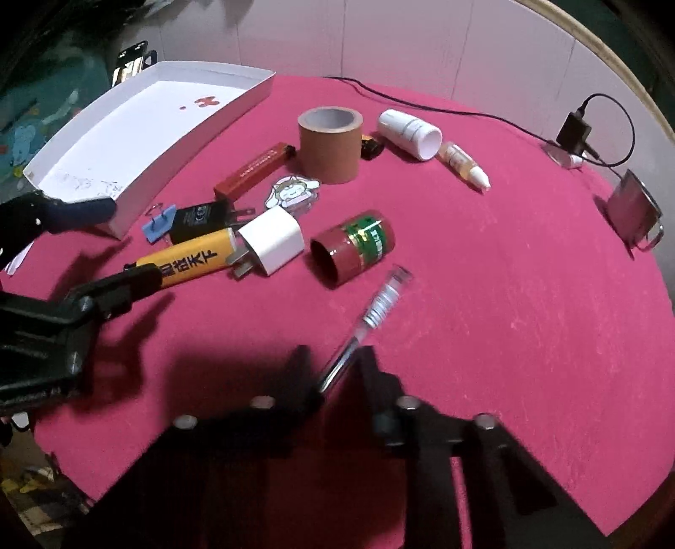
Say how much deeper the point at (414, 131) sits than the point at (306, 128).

1.4 in.

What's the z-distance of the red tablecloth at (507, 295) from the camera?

5.8 in.

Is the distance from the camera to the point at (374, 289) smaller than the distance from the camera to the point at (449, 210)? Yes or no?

Yes.

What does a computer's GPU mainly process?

Graphics and images

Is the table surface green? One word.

No

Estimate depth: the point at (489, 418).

2.6 in.

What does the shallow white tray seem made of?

Cardboard or stiff paper

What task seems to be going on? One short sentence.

A gripper seems to be picking up a pen from the table.

